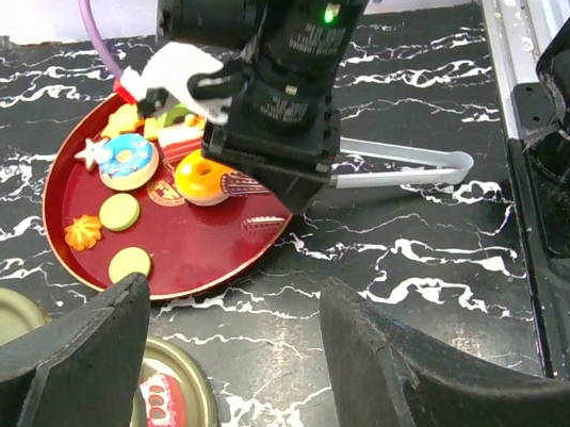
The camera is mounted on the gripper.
If one arm comes in from the left edge of the photo and another from the right, which arm is nearer to the yellow donut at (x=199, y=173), left or right? Answer: Left
Where, right or left, would the yellow donut be in a top-bottom flipped copy of the picture? Answer: Left
